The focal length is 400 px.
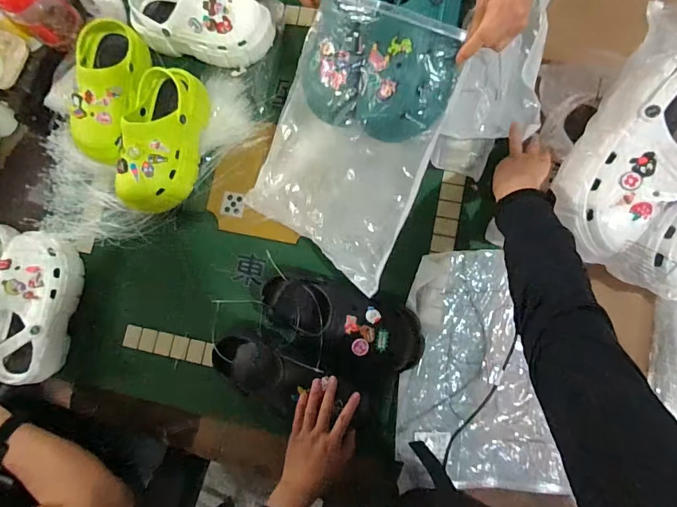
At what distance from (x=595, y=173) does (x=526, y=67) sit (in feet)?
0.853

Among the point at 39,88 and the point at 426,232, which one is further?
the point at 39,88

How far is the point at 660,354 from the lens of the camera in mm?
606

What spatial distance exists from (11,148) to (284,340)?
2.289 feet

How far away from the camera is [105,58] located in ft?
2.570

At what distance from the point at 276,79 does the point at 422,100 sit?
36.2 cm

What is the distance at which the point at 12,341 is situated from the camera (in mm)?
642

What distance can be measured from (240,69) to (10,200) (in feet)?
1.749

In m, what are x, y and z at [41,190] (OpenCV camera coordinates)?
(-0.556, -0.118, 0.767)

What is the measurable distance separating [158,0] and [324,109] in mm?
425

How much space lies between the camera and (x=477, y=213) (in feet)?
2.223

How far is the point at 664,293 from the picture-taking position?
0.548 meters

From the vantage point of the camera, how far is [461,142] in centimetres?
68.8

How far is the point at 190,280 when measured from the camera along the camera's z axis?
2.366ft

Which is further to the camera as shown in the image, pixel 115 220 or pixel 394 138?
pixel 115 220

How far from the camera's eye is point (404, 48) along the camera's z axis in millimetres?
492

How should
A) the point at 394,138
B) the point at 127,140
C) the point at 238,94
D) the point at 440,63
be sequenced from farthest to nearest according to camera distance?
the point at 238,94
the point at 127,140
the point at 394,138
the point at 440,63

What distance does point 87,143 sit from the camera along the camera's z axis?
73.4 centimetres

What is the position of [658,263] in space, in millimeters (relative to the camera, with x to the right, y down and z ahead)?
(426, 14, 525)

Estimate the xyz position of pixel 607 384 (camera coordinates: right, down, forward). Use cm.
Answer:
(20.4, 10.0, 30.0)

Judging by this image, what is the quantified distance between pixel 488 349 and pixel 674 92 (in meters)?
0.424

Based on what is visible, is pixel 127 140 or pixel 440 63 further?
pixel 127 140

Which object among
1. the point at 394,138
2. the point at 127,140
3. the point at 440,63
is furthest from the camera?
the point at 127,140
